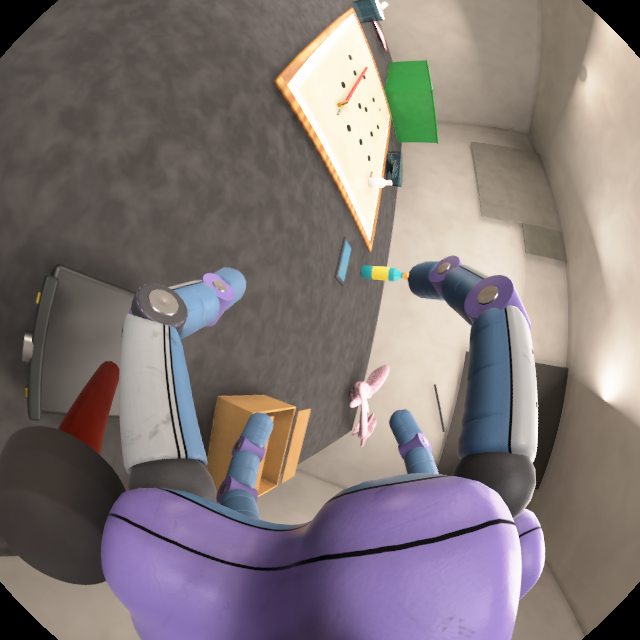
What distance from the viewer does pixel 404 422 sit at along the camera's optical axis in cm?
17.7

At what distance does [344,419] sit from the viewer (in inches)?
50.84

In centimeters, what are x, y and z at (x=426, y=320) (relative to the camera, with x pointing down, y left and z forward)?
(0.5, -101.4, 222.5)

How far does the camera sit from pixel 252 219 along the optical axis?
1.505ft

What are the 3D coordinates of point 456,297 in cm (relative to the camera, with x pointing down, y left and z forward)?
(-0.9, -5.7, 9.4)

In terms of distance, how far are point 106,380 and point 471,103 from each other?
14.100 feet

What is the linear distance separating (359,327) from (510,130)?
4.013 metres

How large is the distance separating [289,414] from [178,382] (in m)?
0.522

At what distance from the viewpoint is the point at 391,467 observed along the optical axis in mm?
2015

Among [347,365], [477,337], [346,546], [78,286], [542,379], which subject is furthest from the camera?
[542,379]

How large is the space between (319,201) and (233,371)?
0.534 meters

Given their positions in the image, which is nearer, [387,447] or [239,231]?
[239,231]

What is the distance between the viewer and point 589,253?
1206 mm

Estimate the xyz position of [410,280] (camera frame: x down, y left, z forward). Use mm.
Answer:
(-23, -53, 138)

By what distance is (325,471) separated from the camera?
2.243m

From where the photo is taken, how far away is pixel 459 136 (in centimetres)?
247.1

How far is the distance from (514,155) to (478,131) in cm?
71.5

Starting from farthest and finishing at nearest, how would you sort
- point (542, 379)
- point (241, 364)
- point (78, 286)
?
point (542, 379) > point (241, 364) > point (78, 286)

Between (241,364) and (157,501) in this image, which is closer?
(157,501)

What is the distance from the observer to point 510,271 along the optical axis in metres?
1.961

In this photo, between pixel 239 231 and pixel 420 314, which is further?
pixel 420 314

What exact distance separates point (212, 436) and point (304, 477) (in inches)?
89.68

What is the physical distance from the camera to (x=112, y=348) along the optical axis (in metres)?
0.212
